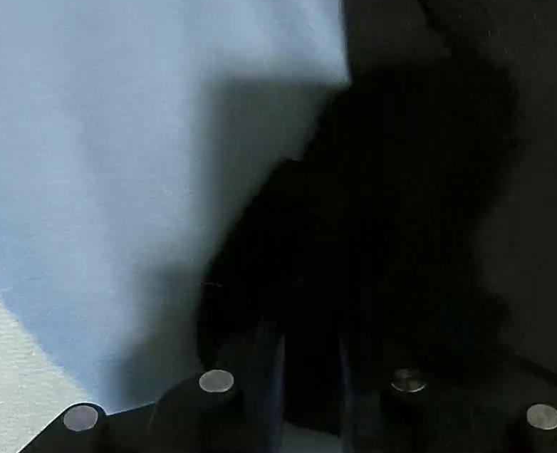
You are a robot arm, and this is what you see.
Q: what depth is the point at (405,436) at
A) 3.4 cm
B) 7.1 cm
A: B
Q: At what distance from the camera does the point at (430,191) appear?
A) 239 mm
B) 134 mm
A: B
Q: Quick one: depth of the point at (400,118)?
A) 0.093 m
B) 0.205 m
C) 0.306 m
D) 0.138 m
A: D
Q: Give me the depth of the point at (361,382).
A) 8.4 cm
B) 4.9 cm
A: A
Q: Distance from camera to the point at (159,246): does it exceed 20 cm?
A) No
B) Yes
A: A
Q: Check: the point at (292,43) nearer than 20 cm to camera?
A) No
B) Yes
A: B
